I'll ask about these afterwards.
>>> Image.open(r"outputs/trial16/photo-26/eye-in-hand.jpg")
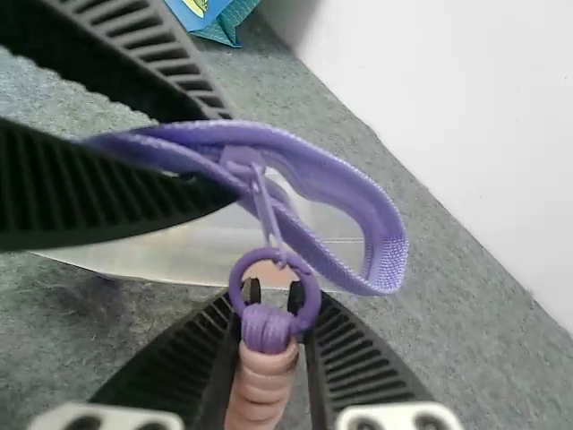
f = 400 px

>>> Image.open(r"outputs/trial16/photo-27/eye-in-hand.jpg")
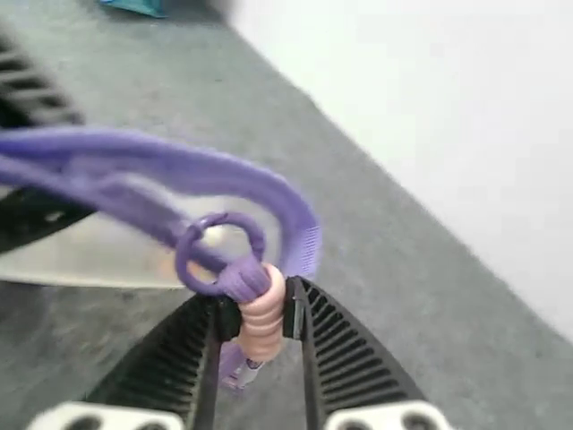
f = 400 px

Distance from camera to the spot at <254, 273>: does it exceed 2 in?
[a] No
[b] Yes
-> [b] Yes
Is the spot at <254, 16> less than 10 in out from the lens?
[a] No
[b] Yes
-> [a] No
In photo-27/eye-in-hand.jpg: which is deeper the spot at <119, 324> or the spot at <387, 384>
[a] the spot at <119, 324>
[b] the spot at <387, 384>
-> [a] the spot at <119, 324>
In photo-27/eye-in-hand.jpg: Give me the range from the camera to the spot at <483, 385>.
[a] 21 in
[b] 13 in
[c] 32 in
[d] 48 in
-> [b] 13 in
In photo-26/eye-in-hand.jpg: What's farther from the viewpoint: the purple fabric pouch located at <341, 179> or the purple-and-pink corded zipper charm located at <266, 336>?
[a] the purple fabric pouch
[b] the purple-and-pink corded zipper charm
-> [a] the purple fabric pouch
